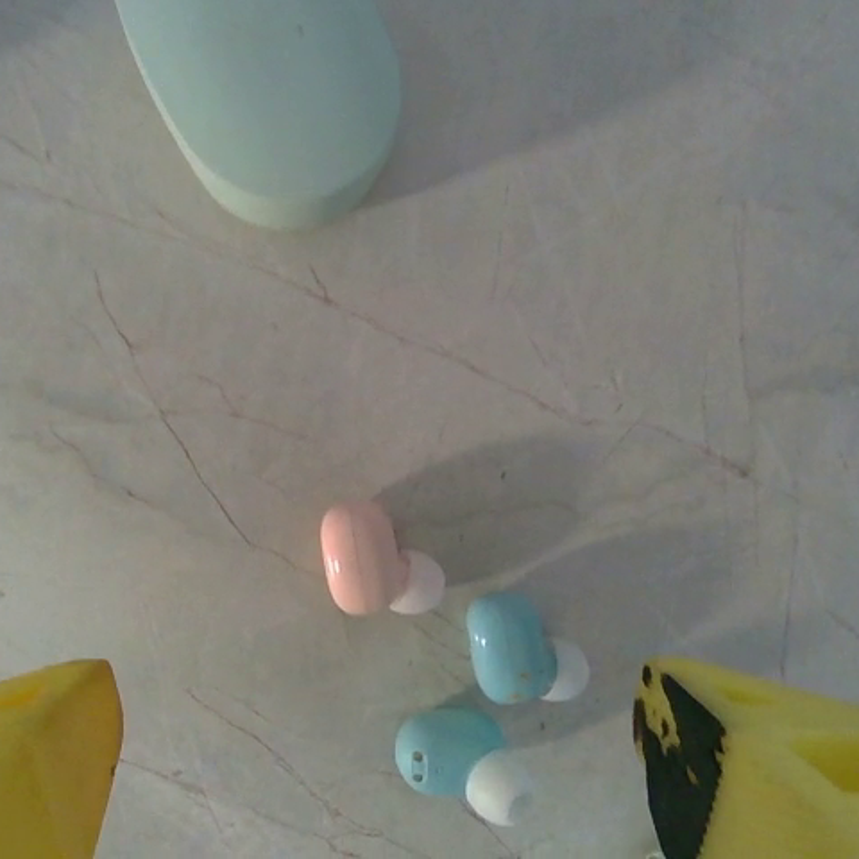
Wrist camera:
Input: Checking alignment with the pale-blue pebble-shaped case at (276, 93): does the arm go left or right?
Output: Left
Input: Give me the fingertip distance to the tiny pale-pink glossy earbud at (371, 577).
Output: Around 3.9 cm
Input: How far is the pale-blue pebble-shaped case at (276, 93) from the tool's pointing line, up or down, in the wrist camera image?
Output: Up by 7.1 cm
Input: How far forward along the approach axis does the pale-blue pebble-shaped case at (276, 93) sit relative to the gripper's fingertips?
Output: Around 6.0 cm
